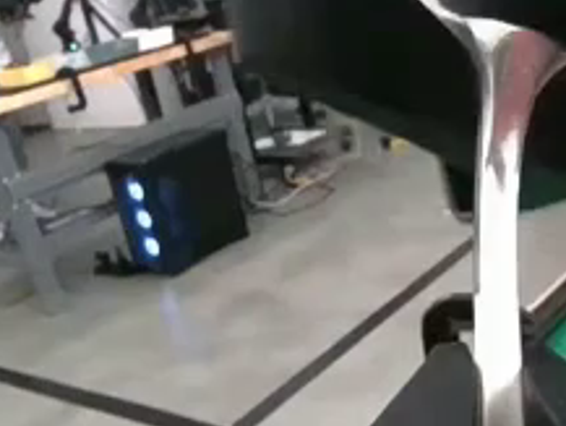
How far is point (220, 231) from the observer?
350.4 cm

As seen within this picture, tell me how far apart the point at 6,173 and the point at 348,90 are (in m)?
3.27

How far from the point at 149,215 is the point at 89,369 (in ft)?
2.40

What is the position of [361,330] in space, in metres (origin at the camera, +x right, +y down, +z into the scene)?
(0.243, 0.358, 2.565)

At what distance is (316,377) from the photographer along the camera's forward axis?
7.787ft

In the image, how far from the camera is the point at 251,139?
13.631 ft

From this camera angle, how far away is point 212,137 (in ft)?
11.35

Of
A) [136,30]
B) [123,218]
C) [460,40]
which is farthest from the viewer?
[136,30]

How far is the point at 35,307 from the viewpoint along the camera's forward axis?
345.3 centimetres

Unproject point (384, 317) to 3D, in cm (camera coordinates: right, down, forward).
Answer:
(32.0, 32.4, 260.6)

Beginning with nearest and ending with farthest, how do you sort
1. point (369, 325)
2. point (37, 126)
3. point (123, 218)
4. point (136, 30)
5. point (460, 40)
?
point (460, 40) < point (369, 325) < point (123, 218) < point (136, 30) < point (37, 126)

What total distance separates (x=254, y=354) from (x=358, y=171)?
5.669ft

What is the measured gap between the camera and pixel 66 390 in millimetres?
2685

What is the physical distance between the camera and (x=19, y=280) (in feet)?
12.38

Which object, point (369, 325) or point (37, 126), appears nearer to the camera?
point (369, 325)

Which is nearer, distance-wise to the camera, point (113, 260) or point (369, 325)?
point (369, 325)

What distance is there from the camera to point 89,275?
3.64 meters

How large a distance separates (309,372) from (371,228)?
3.612ft

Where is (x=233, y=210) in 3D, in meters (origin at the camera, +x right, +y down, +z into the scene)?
(-0.189, -0.009, 3.551)

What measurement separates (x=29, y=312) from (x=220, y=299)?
81.7 centimetres

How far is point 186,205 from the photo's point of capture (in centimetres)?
338.3

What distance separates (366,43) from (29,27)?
154.88 inches

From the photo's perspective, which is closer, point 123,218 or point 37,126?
point 123,218
